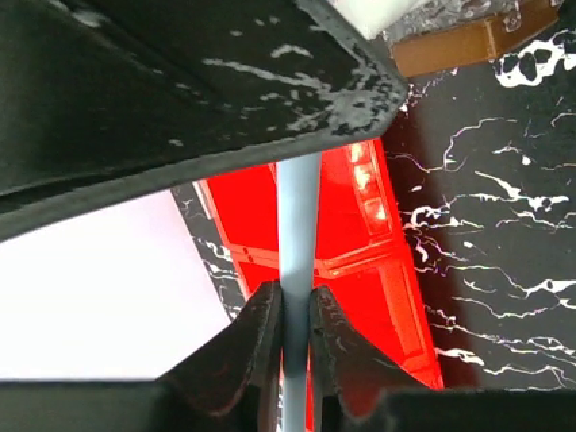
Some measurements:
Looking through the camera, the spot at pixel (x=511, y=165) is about 35.2 centimeters away.
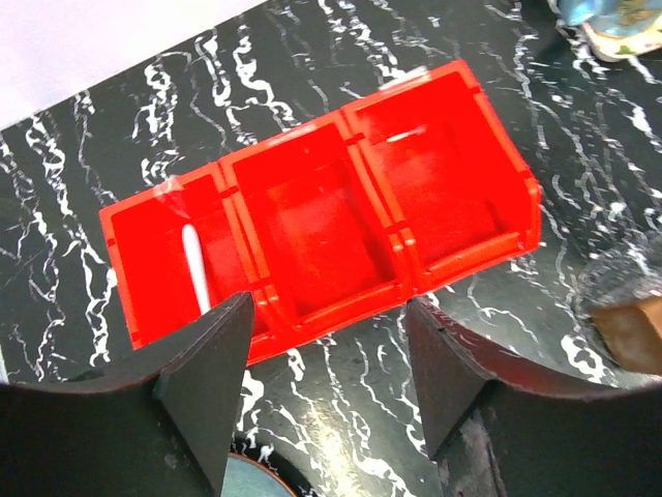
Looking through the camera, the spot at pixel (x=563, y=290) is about 38.6 centimeters away.
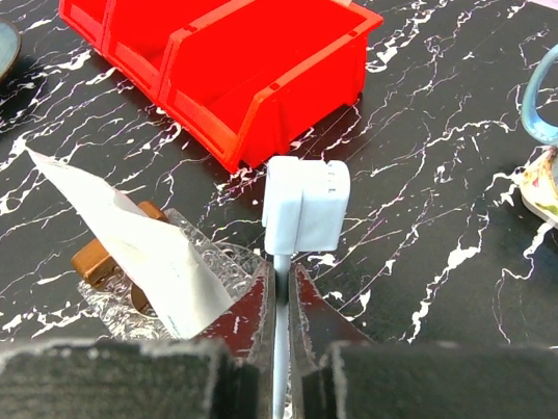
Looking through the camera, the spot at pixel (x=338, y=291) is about 29.6 centimeters away.
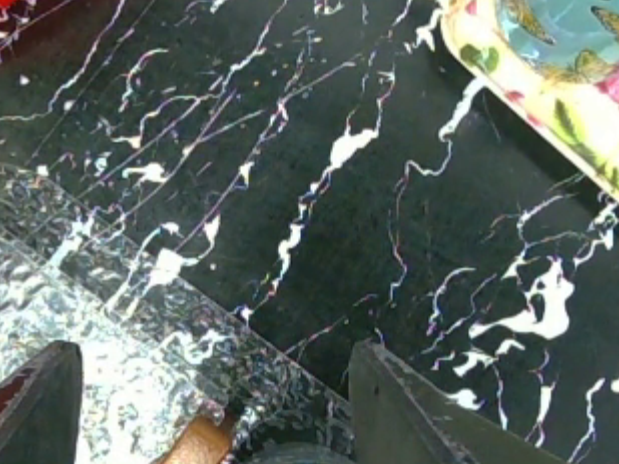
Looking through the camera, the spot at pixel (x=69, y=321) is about 33.1 centimeters away.
